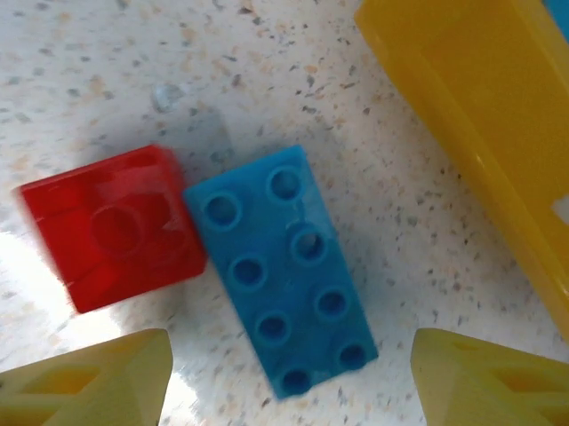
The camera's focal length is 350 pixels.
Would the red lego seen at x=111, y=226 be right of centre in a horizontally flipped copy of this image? yes
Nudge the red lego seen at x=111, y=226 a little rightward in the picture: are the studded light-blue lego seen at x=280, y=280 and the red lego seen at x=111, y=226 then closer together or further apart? closer together
